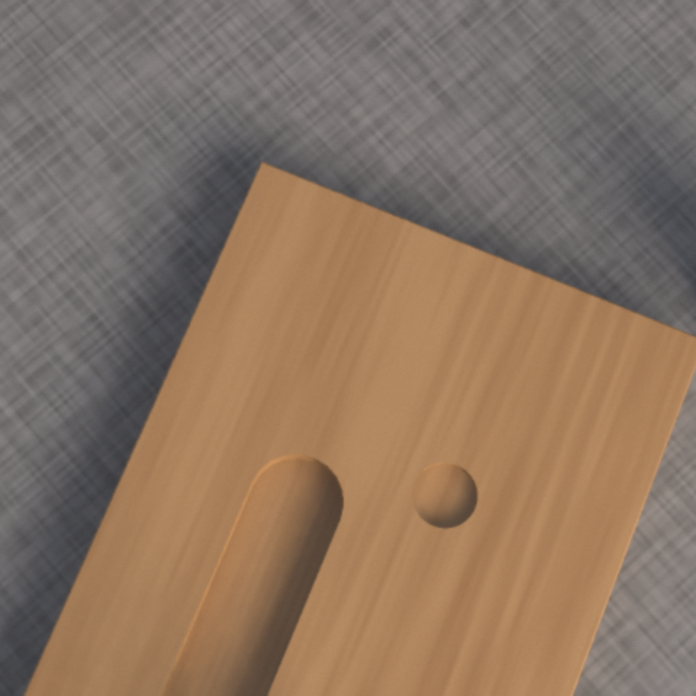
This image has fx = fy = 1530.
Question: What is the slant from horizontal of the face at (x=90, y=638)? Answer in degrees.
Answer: 0

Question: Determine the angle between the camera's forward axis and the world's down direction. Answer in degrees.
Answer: 12

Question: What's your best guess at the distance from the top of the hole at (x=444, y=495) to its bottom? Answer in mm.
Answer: 4

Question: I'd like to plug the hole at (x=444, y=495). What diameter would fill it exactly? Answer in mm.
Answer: 17

